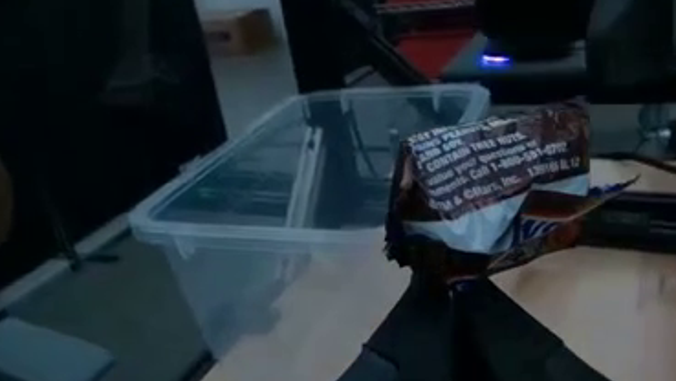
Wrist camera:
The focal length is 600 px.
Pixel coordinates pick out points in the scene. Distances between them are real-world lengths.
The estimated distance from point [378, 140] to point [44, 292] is 85.3 inches.
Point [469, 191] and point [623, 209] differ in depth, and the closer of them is point [469, 191].
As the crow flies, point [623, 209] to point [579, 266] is 3.2 inches.
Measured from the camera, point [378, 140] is 21.7 inches away.
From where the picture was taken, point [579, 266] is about 19.1 inches away.
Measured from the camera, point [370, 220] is 23.9 inches away.
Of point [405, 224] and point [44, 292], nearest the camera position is point [405, 224].
